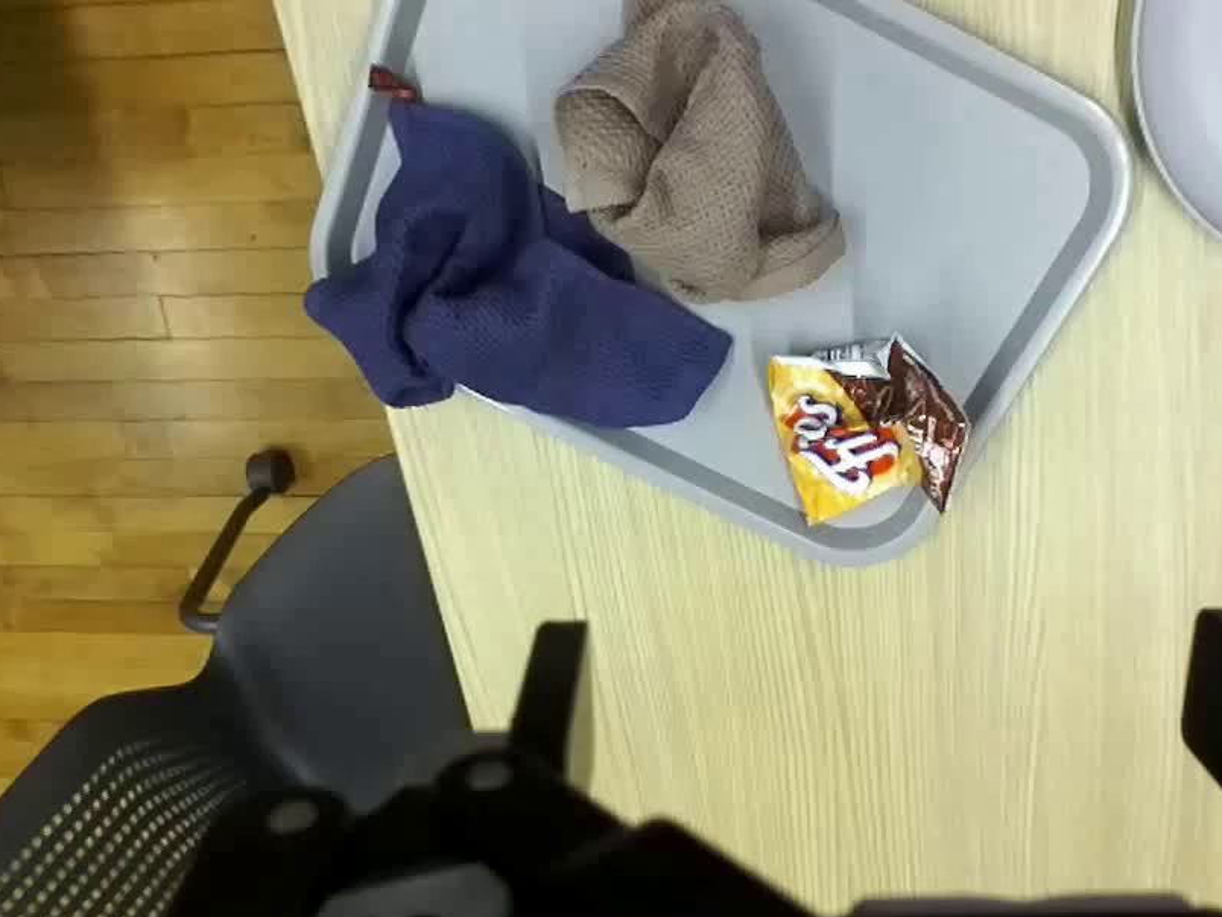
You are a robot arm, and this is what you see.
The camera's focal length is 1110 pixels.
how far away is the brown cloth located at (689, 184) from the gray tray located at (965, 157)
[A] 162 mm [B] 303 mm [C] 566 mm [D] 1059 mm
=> A
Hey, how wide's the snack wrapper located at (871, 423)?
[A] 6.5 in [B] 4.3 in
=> B
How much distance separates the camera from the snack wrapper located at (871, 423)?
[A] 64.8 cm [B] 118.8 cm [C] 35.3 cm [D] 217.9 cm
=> A
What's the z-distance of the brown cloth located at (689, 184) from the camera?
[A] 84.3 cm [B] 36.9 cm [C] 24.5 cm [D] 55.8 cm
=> D
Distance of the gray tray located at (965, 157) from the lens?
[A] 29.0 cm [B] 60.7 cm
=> B
